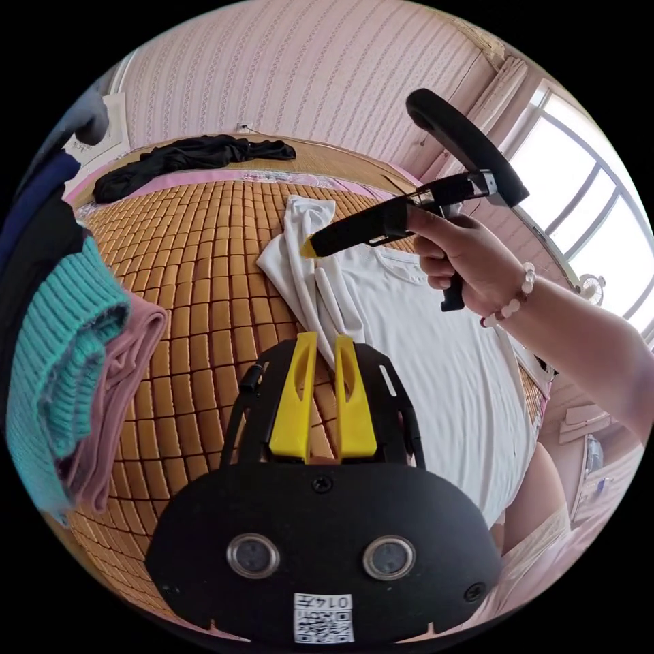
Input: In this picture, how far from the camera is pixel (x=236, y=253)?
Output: 24.1 cm.
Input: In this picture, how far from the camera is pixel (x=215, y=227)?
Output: 25.4 cm.
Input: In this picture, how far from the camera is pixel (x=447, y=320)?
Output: 32.3 cm.
